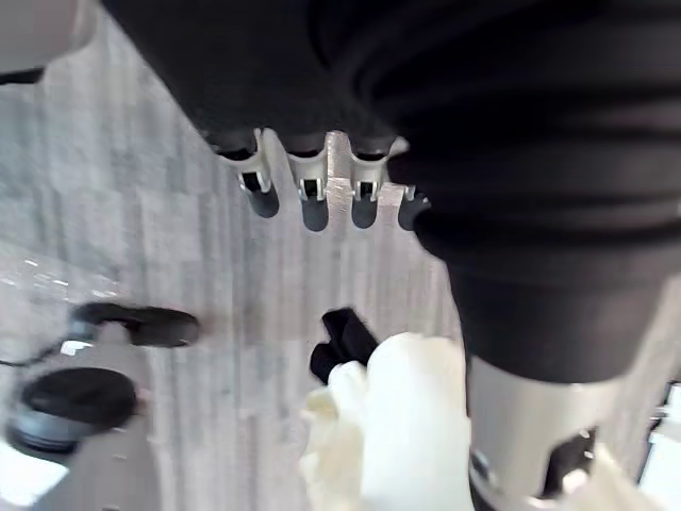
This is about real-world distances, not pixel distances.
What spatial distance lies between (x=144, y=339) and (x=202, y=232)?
0.625ft

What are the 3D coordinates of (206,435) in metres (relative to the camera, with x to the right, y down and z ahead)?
(-0.272, 0.322, 0.620)

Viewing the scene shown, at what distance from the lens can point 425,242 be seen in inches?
2.72

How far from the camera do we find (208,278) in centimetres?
57.1

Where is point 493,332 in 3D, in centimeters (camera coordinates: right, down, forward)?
(2.9, 1.3, 6.5)

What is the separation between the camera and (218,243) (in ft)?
1.863

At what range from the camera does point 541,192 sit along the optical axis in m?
0.049

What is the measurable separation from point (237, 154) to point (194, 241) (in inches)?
18.24

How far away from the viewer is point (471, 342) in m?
0.075

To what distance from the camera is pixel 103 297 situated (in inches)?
19.92

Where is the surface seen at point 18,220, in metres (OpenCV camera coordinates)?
(-0.458, -0.063, 0.446)

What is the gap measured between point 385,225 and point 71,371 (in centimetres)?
58.3

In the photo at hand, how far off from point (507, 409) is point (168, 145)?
58.1cm

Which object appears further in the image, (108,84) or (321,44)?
(108,84)

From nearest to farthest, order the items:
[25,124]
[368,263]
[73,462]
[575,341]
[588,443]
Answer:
[575,341]
[588,443]
[73,462]
[25,124]
[368,263]

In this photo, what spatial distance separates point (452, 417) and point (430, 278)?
700mm

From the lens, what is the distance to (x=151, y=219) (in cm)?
51.6

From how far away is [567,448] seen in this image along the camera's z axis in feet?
0.245

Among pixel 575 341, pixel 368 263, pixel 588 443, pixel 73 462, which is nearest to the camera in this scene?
pixel 575 341

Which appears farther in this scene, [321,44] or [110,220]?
[110,220]

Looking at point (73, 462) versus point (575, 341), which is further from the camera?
point (73, 462)

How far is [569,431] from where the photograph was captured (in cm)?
7.1

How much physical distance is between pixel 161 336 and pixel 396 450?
1.563ft
